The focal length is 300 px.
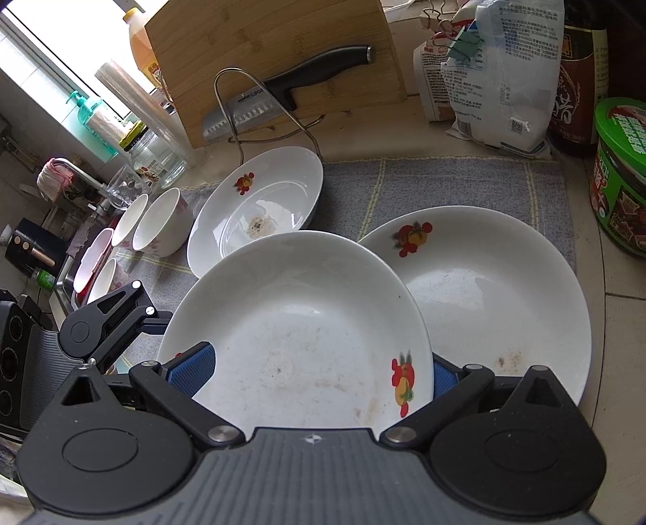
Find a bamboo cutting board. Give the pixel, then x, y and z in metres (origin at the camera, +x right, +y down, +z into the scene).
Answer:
(275,53), at (-0.041, -0.241, 0.257)

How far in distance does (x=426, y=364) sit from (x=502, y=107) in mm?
213

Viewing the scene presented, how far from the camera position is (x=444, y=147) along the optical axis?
0.253 meters

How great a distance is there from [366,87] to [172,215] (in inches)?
10.92

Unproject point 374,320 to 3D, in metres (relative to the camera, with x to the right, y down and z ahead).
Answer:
(0.029, 0.021, 0.142)

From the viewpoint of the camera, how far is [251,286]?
7.11 inches

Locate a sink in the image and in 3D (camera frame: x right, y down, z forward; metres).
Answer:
[65,283], at (-0.966, 0.024, 0.880)

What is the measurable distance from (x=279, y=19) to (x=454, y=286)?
0.305 m

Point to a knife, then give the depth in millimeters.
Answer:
[283, 93], 275 millimeters

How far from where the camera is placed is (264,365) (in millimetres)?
163

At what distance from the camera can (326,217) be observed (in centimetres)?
28.3

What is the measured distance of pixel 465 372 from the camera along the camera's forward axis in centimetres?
8.9

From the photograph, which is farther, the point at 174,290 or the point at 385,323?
the point at 174,290

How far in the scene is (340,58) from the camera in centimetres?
21.4

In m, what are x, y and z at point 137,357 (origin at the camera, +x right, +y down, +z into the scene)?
(-0.223, 0.102, 0.327)

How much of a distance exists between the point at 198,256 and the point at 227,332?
0.554 ft

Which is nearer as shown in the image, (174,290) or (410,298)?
(410,298)

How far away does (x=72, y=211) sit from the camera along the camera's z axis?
1036mm

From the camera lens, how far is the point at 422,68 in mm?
229

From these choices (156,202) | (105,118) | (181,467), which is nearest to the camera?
(181,467)
